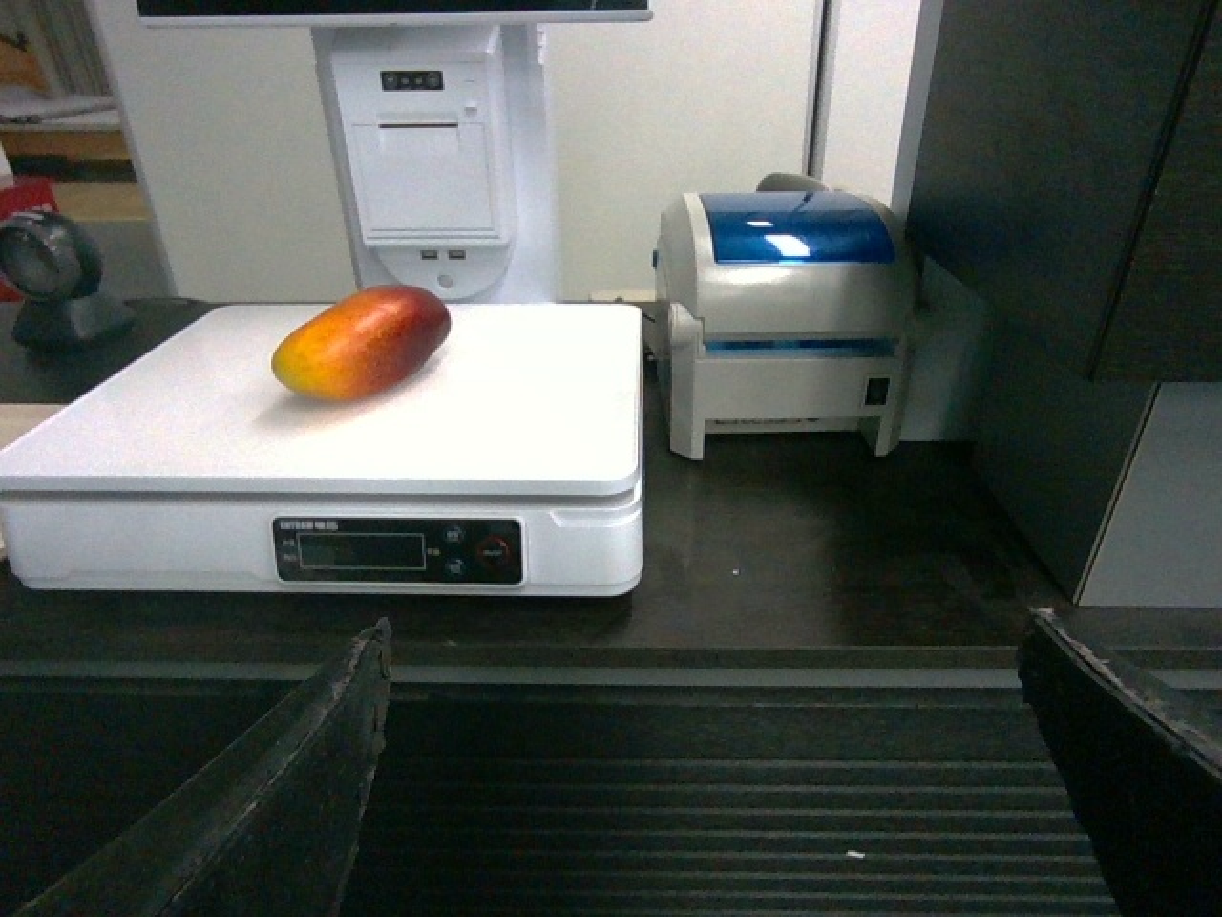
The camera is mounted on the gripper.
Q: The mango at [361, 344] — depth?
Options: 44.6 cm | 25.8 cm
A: 44.6 cm
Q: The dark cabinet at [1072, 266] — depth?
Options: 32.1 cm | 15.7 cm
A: 32.1 cm
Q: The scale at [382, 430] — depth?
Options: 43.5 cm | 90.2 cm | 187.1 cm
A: 43.5 cm
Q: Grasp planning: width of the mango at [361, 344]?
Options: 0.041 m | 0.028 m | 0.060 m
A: 0.060 m
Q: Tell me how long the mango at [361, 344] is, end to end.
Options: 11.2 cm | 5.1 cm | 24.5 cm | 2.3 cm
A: 11.2 cm
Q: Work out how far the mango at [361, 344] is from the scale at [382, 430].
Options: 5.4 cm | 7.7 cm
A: 5.4 cm
